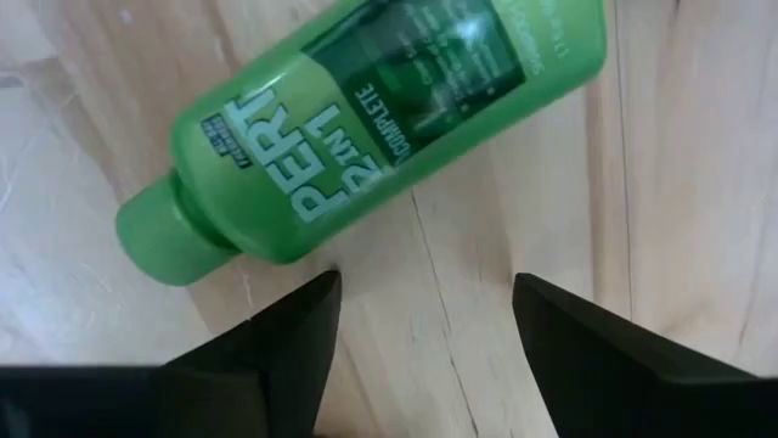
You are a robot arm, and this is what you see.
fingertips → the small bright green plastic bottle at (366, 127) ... 0.055 m.
